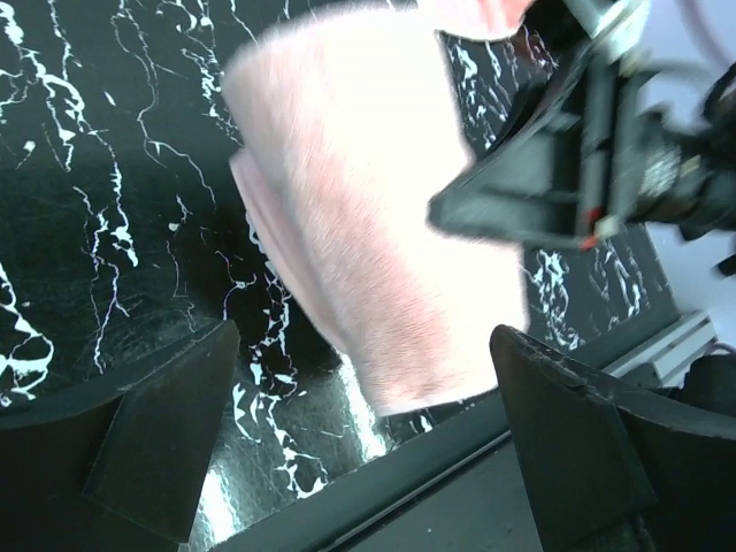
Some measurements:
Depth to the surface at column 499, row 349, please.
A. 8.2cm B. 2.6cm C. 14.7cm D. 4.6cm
C
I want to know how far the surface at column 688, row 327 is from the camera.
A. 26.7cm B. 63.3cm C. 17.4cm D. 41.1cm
B
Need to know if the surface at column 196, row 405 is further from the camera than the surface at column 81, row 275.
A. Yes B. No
B
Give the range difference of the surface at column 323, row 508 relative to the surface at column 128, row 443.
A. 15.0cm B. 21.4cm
B
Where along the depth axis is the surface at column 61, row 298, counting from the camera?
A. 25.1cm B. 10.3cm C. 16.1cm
A
